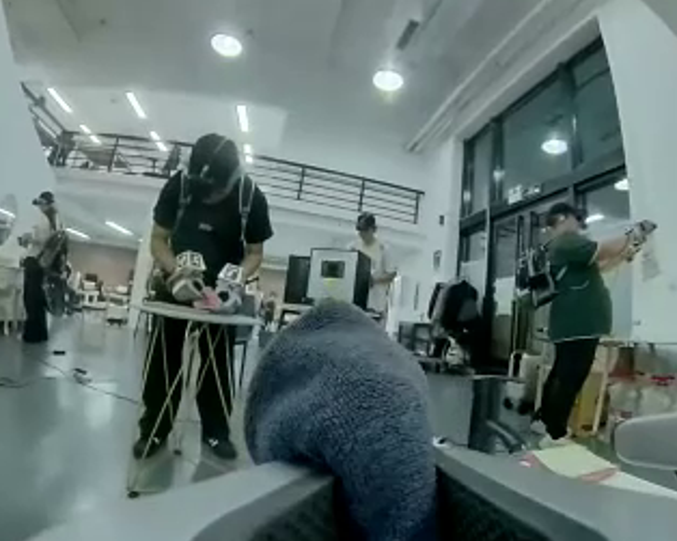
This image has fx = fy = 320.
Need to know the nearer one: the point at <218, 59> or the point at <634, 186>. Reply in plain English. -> Looks like the point at <634, 186>.
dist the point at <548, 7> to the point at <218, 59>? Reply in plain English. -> About 4.97 m.
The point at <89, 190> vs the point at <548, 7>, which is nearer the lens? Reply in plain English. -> The point at <548, 7>.
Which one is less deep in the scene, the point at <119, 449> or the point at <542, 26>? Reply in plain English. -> The point at <119, 449>, I think.
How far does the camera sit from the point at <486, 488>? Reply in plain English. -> Estimated at 0.07 m.
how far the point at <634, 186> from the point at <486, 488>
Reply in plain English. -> That's roughly 3.49 m.
